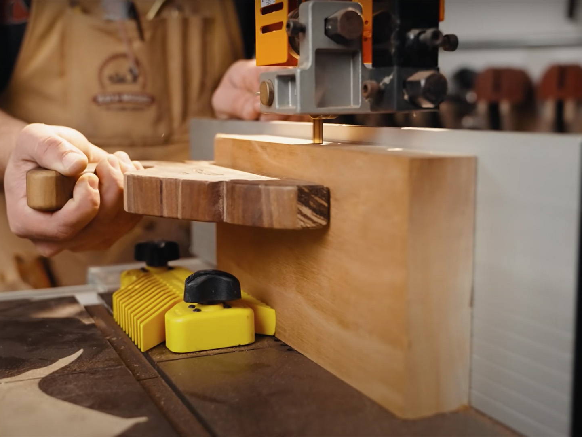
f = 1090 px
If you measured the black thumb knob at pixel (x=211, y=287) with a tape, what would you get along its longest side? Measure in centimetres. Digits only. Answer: 4.4
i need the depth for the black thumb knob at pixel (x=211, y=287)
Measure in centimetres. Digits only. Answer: 85.5
